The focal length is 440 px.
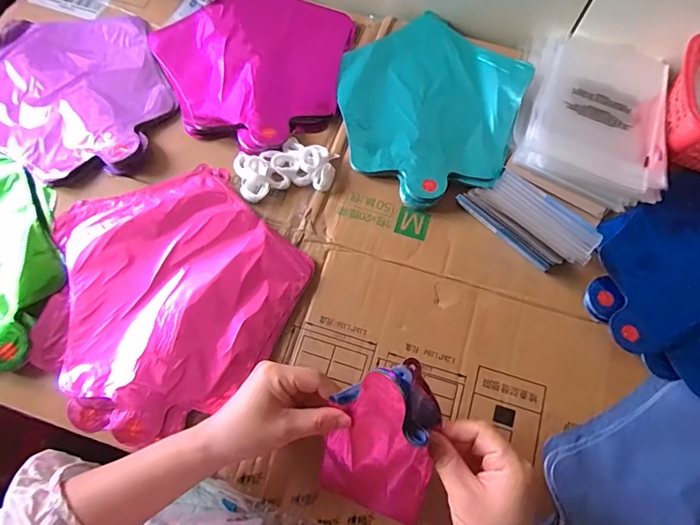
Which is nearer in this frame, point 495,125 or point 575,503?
point 575,503

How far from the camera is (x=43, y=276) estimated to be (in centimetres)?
43.7

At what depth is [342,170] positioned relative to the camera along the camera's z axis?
1.620 feet

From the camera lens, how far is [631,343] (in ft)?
1.37

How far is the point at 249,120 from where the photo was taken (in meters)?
0.50

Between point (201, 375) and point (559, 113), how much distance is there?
465mm

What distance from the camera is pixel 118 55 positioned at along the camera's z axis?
0.55m

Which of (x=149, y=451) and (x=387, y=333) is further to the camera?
(x=387, y=333)

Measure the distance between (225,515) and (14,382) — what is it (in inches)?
10.09

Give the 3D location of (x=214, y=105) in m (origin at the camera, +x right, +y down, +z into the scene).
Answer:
(-0.157, -0.182, 0.510)

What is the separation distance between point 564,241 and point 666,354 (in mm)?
139

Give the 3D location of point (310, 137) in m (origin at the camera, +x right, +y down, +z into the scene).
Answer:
(-0.045, -0.144, 0.505)

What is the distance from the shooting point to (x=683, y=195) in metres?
0.50

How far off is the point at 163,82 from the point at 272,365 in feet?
1.28

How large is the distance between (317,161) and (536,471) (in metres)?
0.37

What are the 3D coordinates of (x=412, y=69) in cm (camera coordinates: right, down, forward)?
(7.7, -23.6, 53.5)

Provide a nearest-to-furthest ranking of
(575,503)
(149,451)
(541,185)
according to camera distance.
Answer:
(149,451) → (575,503) → (541,185)

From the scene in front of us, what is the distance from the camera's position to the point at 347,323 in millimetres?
434

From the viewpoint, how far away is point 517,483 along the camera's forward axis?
30.0 cm

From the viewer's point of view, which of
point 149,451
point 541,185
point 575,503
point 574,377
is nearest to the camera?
point 149,451

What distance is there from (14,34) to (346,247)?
520 millimetres

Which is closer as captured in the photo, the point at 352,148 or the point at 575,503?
the point at 575,503

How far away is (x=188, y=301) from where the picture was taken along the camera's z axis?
16.81 inches
